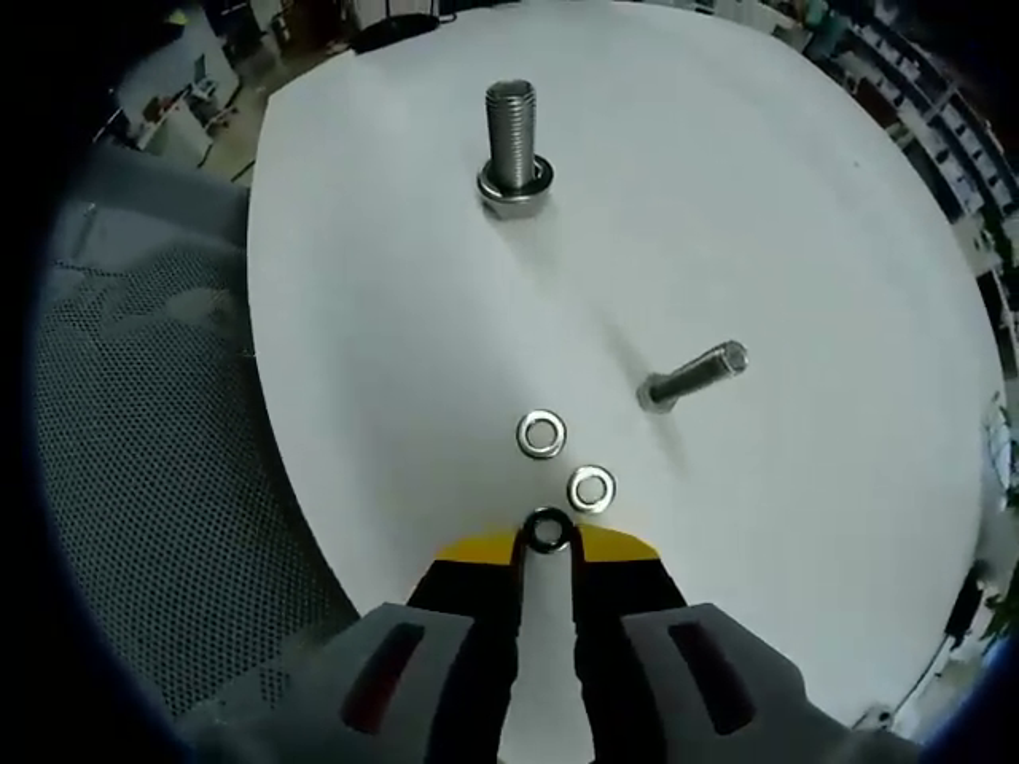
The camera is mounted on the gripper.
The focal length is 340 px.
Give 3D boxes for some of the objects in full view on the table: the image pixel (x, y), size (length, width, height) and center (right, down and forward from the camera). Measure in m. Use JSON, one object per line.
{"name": "silver metal bolt", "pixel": [658, 392], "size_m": [0.015, 0.011, 0.061], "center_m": [0.058, 0.000, 0.102]}

